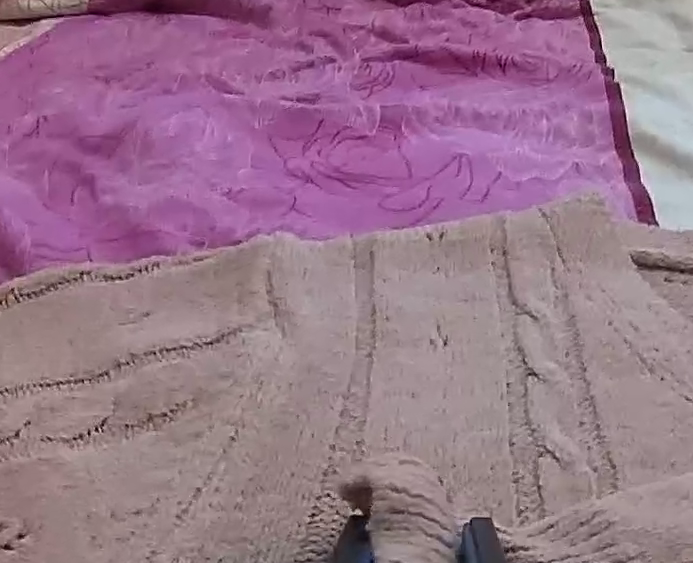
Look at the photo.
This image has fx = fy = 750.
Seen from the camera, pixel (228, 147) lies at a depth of 0.329 meters.
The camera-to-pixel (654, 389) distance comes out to 0.205 meters.
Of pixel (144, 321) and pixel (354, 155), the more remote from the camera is pixel (354, 155).
